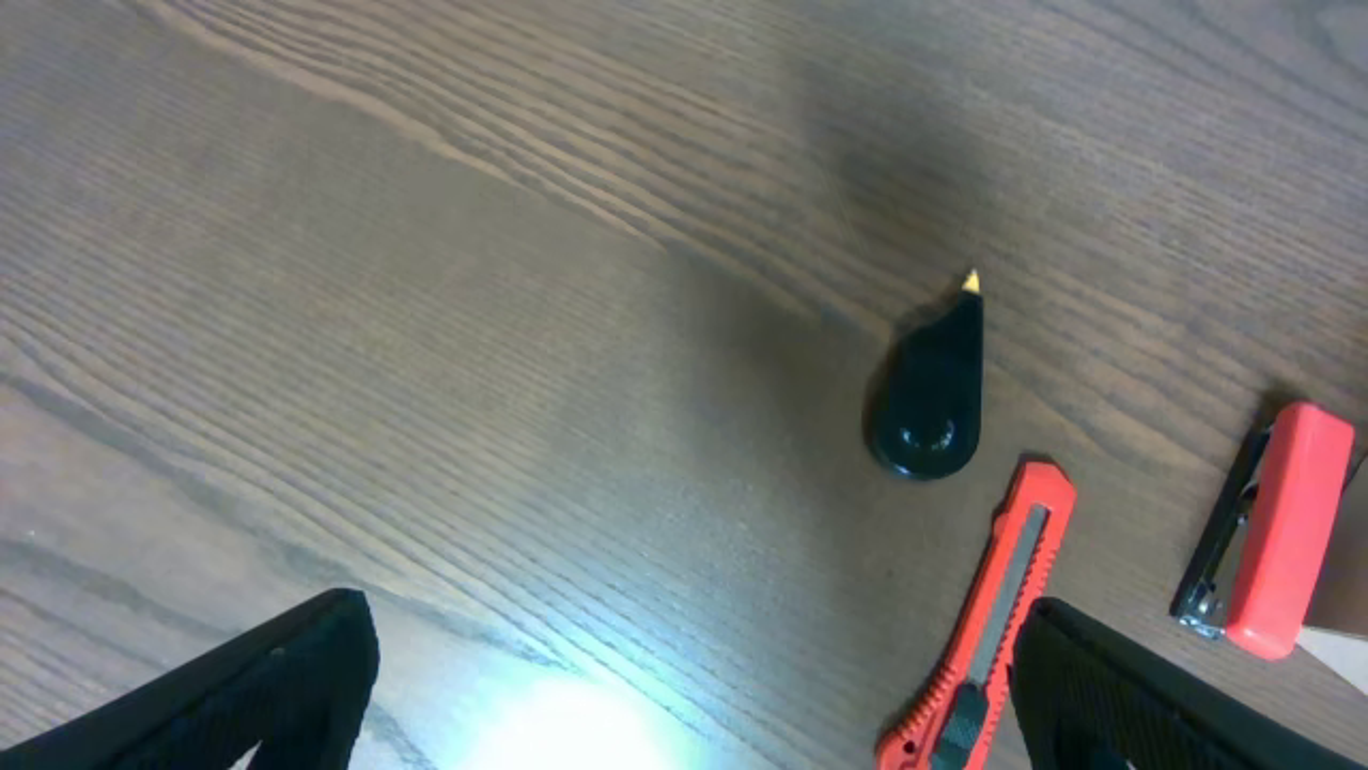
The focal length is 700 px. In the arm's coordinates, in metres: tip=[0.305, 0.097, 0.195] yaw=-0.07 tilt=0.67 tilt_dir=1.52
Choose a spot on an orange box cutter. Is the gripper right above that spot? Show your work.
Orange box cutter: pixel (943, 736)
Spot straight below the gripper: (691, 569)
Error right in the image ~ 0.101 m
Error up in the image ~ -0.063 m
Image right, in the arm's axes = (cos(yaw), sin(yaw)) = (cos(-0.07), sin(-0.07)) = (0.998, -0.070)
Image up, in the arm's axes = (-sin(yaw), cos(yaw)) = (0.070, 0.998)
Move = error right * image right + error up * image up = 0.101 * (0.998, -0.070) + (-0.063) * (0.070, 0.998) = (0.096, -0.070) m
Target = tip + move = (0.305, 0.097) + (0.096, -0.070) = (0.401, 0.027) m
Length of the move = sqrt(0.096**2 + (-0.070)**2) = 0.119 m
Lined up (within 0.02 m)? 0.119 >= 0.02, so no
